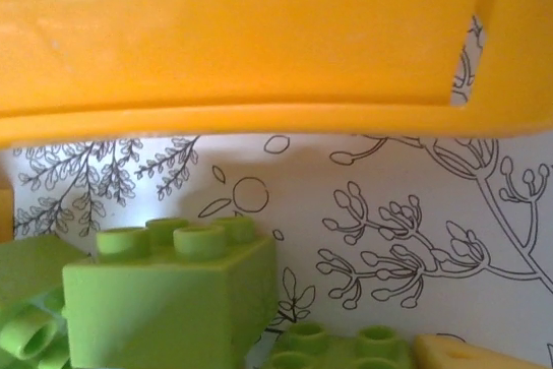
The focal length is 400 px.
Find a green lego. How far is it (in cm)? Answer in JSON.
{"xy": [174, 297], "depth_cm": 6.8}
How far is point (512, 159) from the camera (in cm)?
8.7
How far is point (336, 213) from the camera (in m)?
0.094
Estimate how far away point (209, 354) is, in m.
0.068
